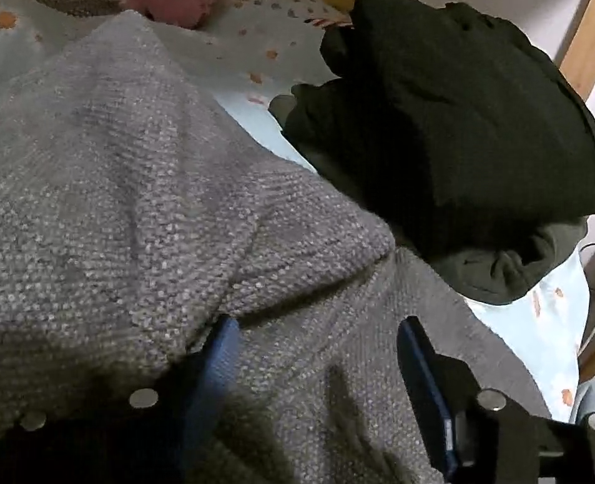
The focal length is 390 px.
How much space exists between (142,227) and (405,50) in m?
0.231

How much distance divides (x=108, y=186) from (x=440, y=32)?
0.874 ft

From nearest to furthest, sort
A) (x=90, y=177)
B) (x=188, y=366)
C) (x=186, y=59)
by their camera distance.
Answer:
(x=188, y=366) → (x=90, y=177) → (x=186, y=59)

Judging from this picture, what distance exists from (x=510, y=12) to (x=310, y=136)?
0.887 metres

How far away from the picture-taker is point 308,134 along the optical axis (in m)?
0.332

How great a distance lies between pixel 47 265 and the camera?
0.092 metres

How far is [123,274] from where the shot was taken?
0.103 meters

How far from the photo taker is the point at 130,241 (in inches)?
4.31

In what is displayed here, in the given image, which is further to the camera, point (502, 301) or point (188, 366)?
point (502, 301)

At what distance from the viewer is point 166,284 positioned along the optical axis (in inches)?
4.17

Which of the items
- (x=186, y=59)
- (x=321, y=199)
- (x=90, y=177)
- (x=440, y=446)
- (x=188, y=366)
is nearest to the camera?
(x=440, y=446)

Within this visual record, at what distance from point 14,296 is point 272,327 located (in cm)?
8.8

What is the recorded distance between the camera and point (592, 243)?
0.749 m

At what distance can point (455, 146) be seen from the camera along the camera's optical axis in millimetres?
244

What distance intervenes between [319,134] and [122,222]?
242 millimetres

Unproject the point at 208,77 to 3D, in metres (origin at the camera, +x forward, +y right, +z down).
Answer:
(0.430, -0.110, -0.200)

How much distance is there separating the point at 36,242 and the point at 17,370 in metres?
0.038

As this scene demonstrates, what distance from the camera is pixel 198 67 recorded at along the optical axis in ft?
1.478

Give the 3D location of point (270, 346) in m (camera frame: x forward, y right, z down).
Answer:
(0.131, -0.010, 0.037)

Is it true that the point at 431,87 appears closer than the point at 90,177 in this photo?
No

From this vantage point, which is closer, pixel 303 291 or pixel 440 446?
pixel 440 446

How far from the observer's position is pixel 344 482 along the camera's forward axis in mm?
103

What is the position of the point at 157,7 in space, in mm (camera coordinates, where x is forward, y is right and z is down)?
(735, -333, -545)
